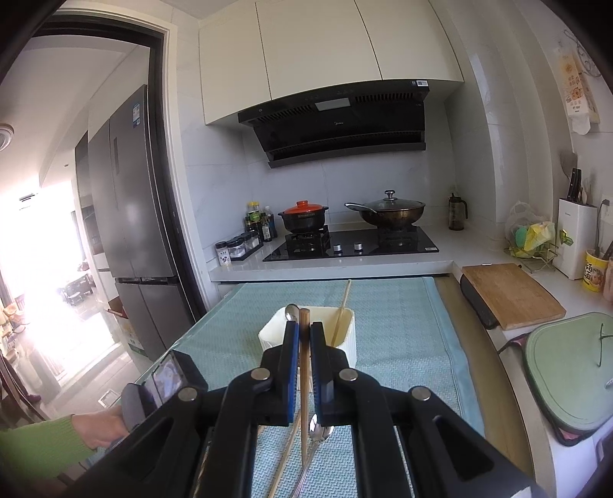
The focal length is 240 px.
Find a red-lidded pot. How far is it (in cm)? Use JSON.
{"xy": [305, 217], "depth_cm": 106.6}
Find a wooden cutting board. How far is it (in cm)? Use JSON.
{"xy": [492, 284], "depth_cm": 47.4}
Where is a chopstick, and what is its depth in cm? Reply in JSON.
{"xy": [348, 287], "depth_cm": 77.1}
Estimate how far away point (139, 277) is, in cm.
116.3
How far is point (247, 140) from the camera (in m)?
1.328
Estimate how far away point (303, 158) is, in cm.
120.2
